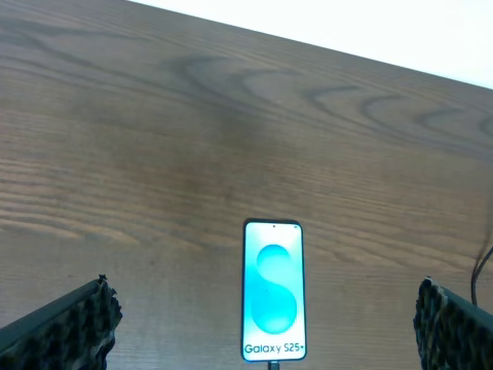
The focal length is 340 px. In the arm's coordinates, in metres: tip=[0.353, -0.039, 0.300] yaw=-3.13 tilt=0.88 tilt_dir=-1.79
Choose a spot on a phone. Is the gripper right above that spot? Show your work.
Phone: pixel (273, 320)
Going straight down, the gripper lands at: (194, 317)
Gap right in the image: about 0.089 m
Gap up in the image: about -0.002 m
Image right, in the arm's axes = (cos(yaw), sin(yaw)) = (cos(-3.13), sin(-3.13)) = (-1.000, -0.012)
Image up, in the arm's axes = (-sin(yaw), cos(yaw)) = (0.012, -1.000)
Move = gap right * image right + gap up * image up = 0.089 * (-1.000, -0.012) + (-0.002) * (0.012, -1.000) = (-0.089, 0.001) m
Target = tip + move = (0.353, -0.039) + (-0.089, 0.001) = (0.264, -0.038) m
Distance to move = sqrt((-0.089)^2 + 0.001^2) = 0.089 m
Lined up (within 0.02 m)? 0.089 >= 0.02, so no
